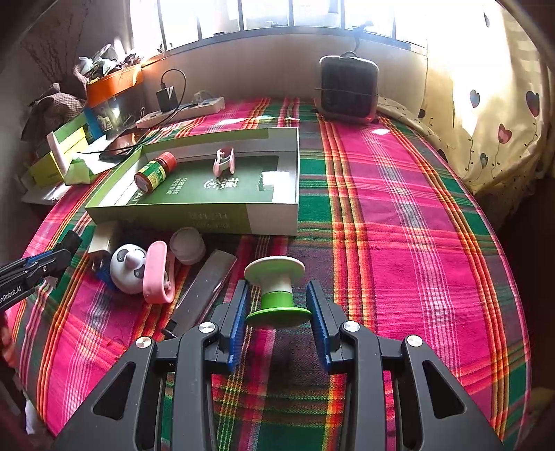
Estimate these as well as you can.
Between the small heater @ (348,87) and the white jar @ (187,244), which is at greater depth?
A: the white jar B: the small heater
B
Between the point at (214,236) and the dark flat bar @ (205,289), which is at greater depth?
A: the point at (214,236) B: the dark flat bar @ (205,289)
A
Between the pink clip @ (157,272) and the point at (207,204), which is at greater depth?
A: the pink clip @ (157,272) B: the point at (207,204)
B
